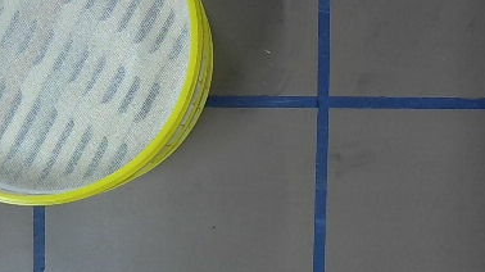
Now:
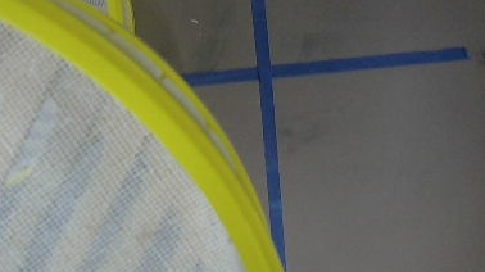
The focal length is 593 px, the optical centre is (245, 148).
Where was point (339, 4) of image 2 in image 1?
[393, 50]
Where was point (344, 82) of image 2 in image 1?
[392, 118]
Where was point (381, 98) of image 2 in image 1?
[423, 135]
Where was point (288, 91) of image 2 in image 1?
[341, 121]
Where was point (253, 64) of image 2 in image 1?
[314, 94]
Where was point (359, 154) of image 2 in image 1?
[400, 184]
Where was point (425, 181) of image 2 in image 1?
[457, 215]
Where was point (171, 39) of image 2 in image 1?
[245, 64]
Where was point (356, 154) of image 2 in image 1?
[396, 183]
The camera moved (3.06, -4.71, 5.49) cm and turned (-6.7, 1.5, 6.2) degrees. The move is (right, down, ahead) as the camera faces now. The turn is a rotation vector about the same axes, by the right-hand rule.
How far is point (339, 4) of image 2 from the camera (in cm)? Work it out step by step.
Same point in image 1: (393, 50)
Lens distortion: small
Without the rotation = (393, 50) rotated by (6.7, -1.5, -6.2) degrees = (365, -37)
Disparity in y = -37 − 4 = -41 px
Pixels from centre = -37 − 148 = -185 px
Depth = (focal length × move down − pixels from centre × move ahead) / disparity = (593 × (-4.71) − (-185) × 5.49) / (-41) = (-2793.03 − (-1015.65)) / (-41) = -1777.38 / (-41) = 43.4 cm
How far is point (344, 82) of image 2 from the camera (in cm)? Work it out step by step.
Same point in image 1: (392, 118)
Lens distortion: small
Without the rotation = (392, 118) rotated by (6.7, -1.5, -6.2) degrees = (370, 33)
Disparity in y = 33 − 82 = -49 px
Pixels from centre = 33 − 148 = -115 px
Depth = (focal length × move down − pixels from centre × move ahead) / disparity = (593 × (-4.71) − (-115) × 5.49) / (-49) = (-2793.03 − (-631.35)) / (-49) = -2161.68 / (-49) = 44.1 cm
